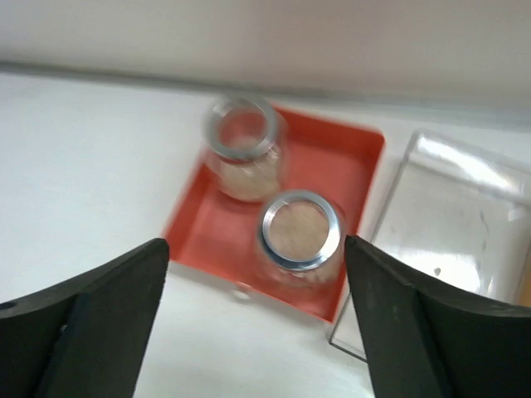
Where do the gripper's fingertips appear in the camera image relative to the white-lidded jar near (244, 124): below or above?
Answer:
In the camera image, the gripper's fingertips are below the white-lidded jar near (244, 124).
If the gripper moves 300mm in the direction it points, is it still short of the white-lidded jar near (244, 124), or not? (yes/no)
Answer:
No.
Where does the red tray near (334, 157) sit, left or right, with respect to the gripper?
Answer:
Right, I think.
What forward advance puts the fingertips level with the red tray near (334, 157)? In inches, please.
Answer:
Something like 8.5in.
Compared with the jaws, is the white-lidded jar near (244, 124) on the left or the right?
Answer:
From what I can see, left.
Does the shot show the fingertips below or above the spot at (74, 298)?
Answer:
In the shot, the fingertips are above the spot at (74, 298).
